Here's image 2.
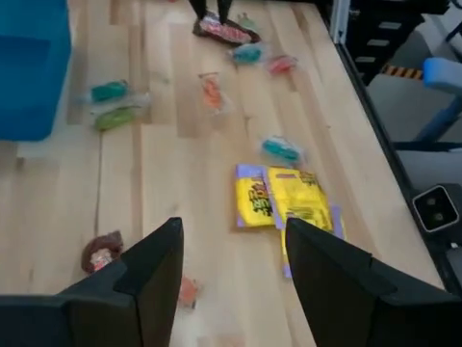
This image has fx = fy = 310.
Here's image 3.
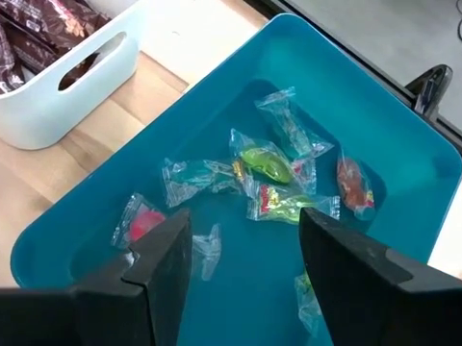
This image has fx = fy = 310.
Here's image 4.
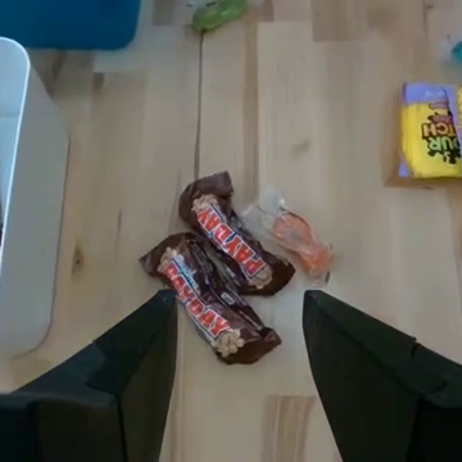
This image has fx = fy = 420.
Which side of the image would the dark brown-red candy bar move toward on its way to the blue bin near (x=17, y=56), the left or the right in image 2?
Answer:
Left.
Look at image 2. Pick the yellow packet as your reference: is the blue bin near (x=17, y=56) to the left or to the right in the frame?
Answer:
Left.
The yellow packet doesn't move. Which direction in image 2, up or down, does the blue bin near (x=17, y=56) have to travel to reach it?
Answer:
Down.
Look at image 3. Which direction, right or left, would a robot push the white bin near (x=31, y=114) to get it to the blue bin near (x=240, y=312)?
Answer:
Right.
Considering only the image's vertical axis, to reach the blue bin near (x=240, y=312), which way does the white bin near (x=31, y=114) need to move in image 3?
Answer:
Down.
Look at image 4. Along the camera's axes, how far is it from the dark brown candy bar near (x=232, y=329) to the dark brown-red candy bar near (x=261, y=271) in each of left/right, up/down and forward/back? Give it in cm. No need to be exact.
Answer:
Right by 2 cm; up by 3 cm; forward by 1 cm.
